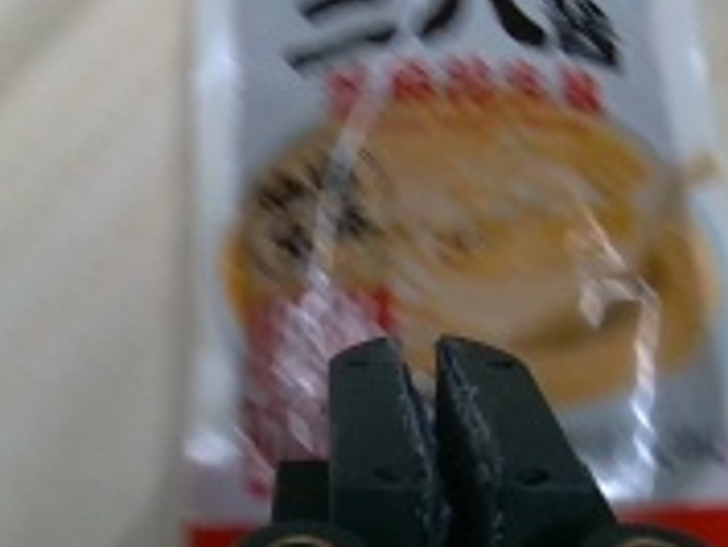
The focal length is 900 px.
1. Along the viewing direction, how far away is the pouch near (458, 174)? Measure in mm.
~141 millimetres.
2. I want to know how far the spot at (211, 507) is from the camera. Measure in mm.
~127 millimetres.
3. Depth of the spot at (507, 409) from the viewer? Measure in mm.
~82 millimetres.
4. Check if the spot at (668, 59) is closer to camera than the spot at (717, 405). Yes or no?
No.
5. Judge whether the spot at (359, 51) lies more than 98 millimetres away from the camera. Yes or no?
Yes.
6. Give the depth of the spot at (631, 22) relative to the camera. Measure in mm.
~161 millimetres.
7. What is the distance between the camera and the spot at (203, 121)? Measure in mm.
~152 millimetres.
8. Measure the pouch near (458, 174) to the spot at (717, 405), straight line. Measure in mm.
~54 millimetres.
